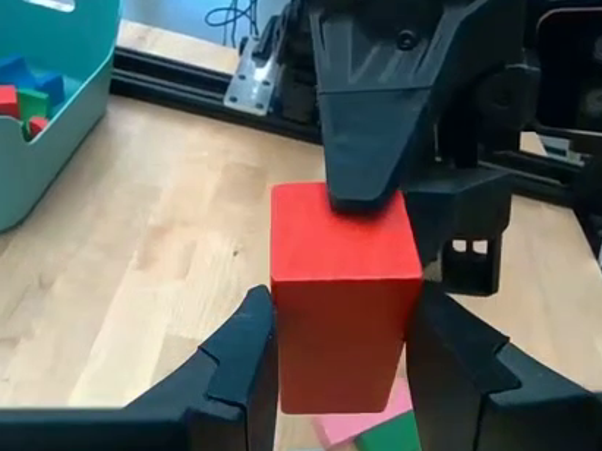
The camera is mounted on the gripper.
Judging from the image, how far is the spot at <68, 157> from the spot at <421, 97> in cm? -> 39.9cm
Give the depth of the spot at <421, 97> relative to the camera. Answer in cm. -> 11.2cm
Find the depth of the spot at <229, 218>. Answer in cm. -> 44.2cm
What's the 3D distance the spot at <57, 230> to the spot at <460, 135> in cm? -> 33.8cm
I'd like the distance from the camera to the spot at <460, 135>. Answer in cm. -> 17.2cm
Depth estimate for the spot at <57, 230>, please. Answer in cm. -> 38.6cm
Roughly how far is the spot at <229, 218> from the spot at <232, 101> in the actual scene in cm? -> 17.3cm
